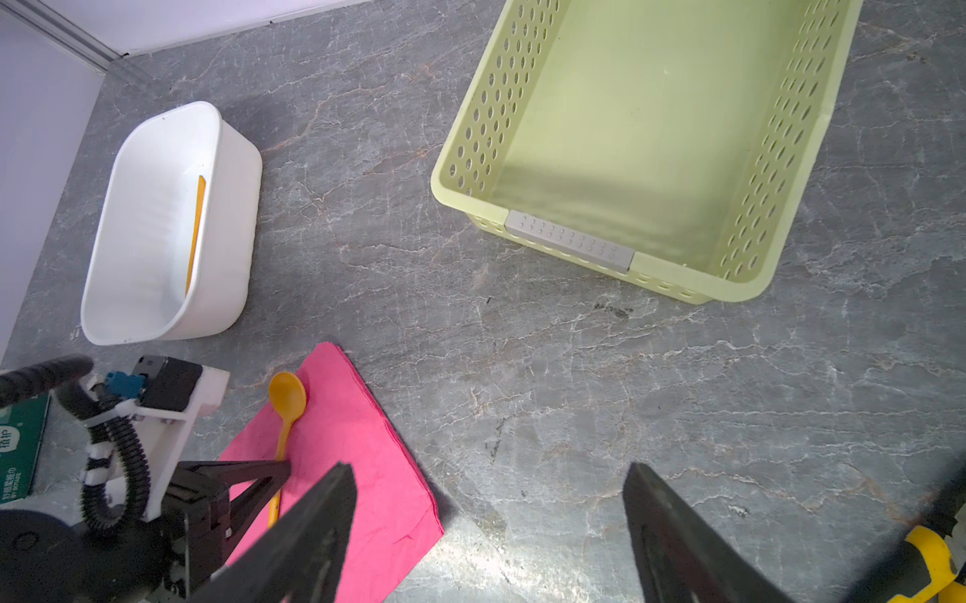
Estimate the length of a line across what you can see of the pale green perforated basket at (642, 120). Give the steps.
True size: about 21.2 cm
Opposite edges: (486, 48), (812, 165)
Apparent size = sqrt((812 - 486)^2 + (165 - 48)^2) = 346 px
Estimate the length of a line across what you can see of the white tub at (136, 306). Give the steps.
True size: about 17.1 cm
Opposite edges: (101, 217), (253, 236)
Apparent size = sqrt((253 - 101)^2 + (236 - 217)^2) = 153 px
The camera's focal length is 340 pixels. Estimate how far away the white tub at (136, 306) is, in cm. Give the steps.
Depth = focal length * true size / apparent size = 340 * 17.1 / 153 = 38.0 cm
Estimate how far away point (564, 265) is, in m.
0.28
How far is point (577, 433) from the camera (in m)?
0.26
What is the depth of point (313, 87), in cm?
42.0
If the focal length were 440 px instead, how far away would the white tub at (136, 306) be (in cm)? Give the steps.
Depth = focal length * true size / apparent size = 440 * 17.1 / 153 = 49.2 cm
